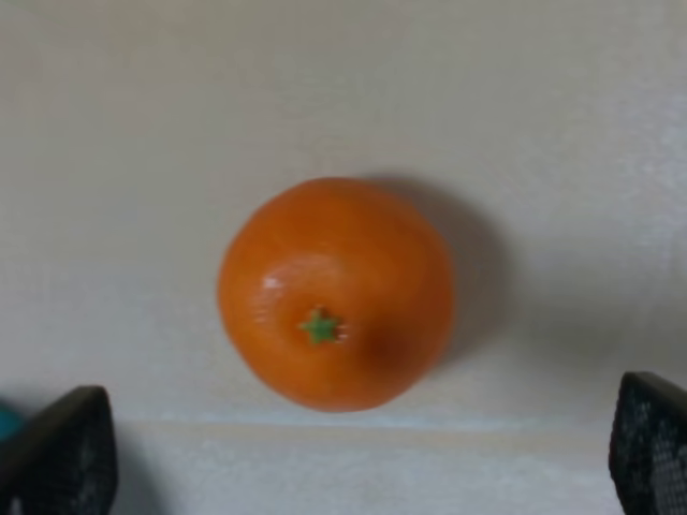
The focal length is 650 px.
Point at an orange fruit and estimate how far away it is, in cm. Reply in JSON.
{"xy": [335, 289], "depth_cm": 18.4}
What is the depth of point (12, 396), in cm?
26.9
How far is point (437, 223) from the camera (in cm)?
23.5
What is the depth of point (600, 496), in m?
0.251
